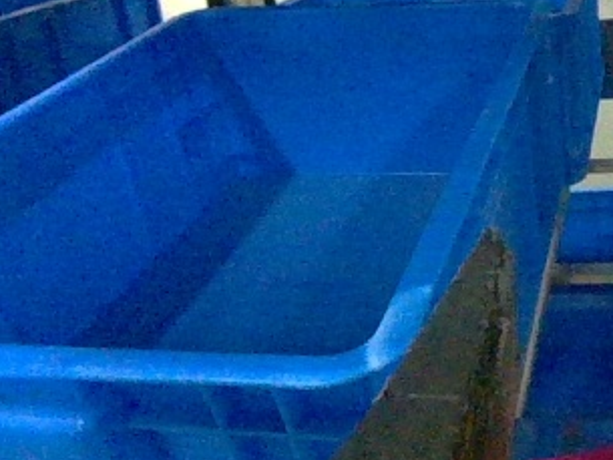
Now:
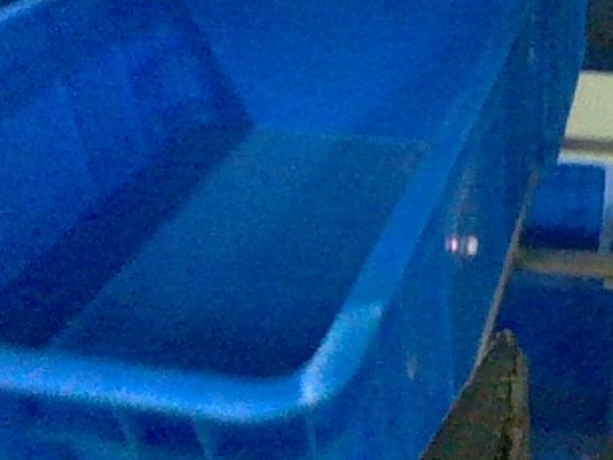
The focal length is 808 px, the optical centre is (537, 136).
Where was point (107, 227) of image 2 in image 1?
[168, 275]
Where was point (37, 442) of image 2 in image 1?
[136, 434]
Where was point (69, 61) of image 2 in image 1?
[123, 122]
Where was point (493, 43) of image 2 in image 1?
[511, 63]
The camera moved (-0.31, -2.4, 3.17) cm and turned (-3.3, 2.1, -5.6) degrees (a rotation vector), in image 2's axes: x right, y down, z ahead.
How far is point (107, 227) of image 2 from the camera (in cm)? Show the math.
Same point in image 1: (168, 275)
Lens distortion: small
Without the rotation = (168, 275) rotated by (3.3, -2.1, 5.6) degrees = (125, 191)
Parallax in y = 191 - 227 = -36 px
Pixels from centre = 191 - 136 = 55 px
Depth = (focal length * move down - pixels from centre * move ahead) / parallax = (808 * (-2.4) - 55 * 3.17) / (-36) = (-1939.2 - 174.35) / (-36) = -2113.55 / (-36) = 58.7 cm
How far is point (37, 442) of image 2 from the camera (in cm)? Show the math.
Same point in image 1: (136, 434)
Lens distortion: small
Without the rotation = (136, 434) rotated by (3.3, -2.1, 5.6) degrees = (81, 346)
Parallax in y = 346 - 442 = -96 px
Pixels from centre = 346 - 136 = 210 px
Depth = (focal length * move down - pixels from centre * move ahead) / parallax = (808 * (-2.4) - 210 * 3.17) / (-96) = (-1939.2 - 665.7) / (-96) = -2604.9 / (-96) = 27.1 cm
